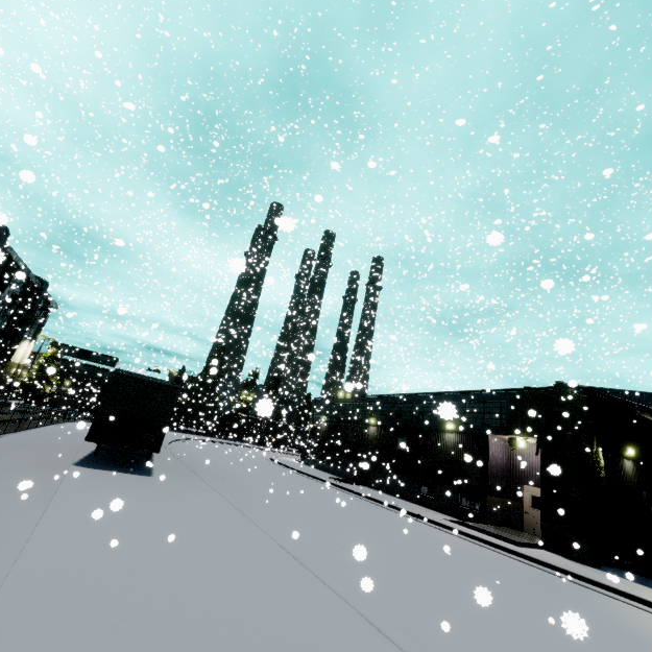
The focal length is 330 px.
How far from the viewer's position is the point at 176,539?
719 centimetres

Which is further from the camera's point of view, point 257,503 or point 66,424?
point 66,424

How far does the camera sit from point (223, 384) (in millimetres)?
79962

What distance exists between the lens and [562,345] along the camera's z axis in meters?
2.00

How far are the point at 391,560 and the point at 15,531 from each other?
30.8 feet

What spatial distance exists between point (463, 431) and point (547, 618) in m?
14.5

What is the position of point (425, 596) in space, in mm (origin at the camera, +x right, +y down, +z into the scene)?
(2323, 6326, 7747)

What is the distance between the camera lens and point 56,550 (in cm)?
559

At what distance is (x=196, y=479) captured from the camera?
1490cm

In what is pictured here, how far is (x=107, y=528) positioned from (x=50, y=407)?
44.7 m

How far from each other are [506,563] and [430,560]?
13.7ft

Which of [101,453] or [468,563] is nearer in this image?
[468,563]

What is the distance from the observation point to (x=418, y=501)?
23.3 meters

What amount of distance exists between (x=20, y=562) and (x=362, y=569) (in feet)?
23.7

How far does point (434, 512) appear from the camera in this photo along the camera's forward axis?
21.0 metres

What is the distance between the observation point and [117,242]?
6543 millimetres

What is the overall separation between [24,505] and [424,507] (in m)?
21.5

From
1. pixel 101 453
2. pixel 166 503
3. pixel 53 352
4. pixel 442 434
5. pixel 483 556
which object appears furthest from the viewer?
pixel 53 352

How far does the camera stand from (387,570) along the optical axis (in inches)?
355

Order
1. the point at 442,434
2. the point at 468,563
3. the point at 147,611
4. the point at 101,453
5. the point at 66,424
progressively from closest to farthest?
the point at 147,611
the point at 468,563
the point at 101,453
the point at 442,434
the point at 66,424

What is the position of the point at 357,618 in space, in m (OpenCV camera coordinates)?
(0.52, 4.79, 5.43)

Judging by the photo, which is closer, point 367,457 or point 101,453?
point 101,453

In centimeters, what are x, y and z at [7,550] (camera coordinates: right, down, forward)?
(-593, 420, 625)
